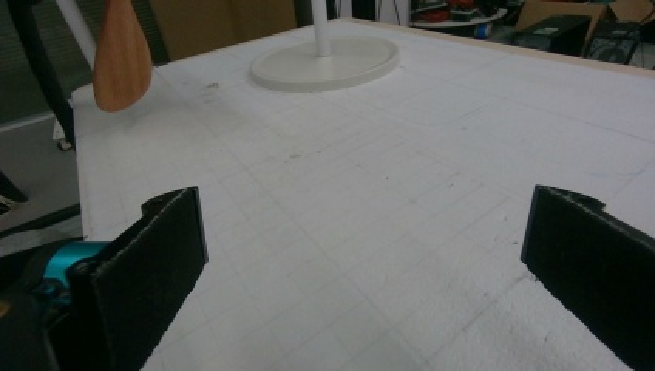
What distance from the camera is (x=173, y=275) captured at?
76 mm

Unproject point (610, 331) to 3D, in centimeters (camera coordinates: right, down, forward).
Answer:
(5.6, 2.9, 6.6)

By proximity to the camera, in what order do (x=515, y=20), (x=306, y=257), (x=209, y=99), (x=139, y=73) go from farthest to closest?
(x=515, y=20), (x=209, y=99), (x=139, y=73), (x=306, y=257)

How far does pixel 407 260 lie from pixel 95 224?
0.22m

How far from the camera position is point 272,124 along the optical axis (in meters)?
0.34

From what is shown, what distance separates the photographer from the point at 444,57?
448 mm

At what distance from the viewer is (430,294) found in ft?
0.55

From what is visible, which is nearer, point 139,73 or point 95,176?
point 95,176

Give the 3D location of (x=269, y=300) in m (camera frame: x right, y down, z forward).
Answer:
(-0.030, 0.060, 0.175)

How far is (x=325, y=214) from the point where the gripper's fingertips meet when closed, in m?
0.11

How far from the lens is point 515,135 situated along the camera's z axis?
277 millimetres

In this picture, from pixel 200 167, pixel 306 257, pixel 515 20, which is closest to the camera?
pixel 306 257

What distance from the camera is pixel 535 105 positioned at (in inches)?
12.32

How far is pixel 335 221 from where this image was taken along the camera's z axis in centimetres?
21.7

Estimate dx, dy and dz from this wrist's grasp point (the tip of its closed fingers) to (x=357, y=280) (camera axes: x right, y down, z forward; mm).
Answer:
(7, 44, 67)

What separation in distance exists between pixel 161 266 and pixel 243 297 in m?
0.12

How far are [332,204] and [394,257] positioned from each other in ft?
0.20

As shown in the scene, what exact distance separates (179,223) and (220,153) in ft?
0.77

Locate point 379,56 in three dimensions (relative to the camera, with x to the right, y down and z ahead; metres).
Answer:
(0.069, -0.170, 0.443)

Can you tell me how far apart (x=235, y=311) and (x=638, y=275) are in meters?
0.16

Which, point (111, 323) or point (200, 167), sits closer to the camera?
point (111, 323)

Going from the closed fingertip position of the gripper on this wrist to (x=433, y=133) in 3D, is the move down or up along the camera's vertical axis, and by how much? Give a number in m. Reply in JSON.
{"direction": "up", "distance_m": 0.051}

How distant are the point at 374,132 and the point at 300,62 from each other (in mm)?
215

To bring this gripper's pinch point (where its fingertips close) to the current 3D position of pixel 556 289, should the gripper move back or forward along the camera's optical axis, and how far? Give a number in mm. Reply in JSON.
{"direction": "back", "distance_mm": 33}

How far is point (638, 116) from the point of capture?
27.9cm

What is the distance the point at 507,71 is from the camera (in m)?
0.39

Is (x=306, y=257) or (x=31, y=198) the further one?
(x=31, y=198)
